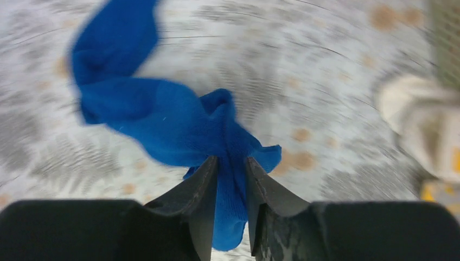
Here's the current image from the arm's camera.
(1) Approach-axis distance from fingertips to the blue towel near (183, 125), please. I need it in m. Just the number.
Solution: 0.111
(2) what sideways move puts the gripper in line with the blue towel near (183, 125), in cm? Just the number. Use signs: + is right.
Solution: -6.1
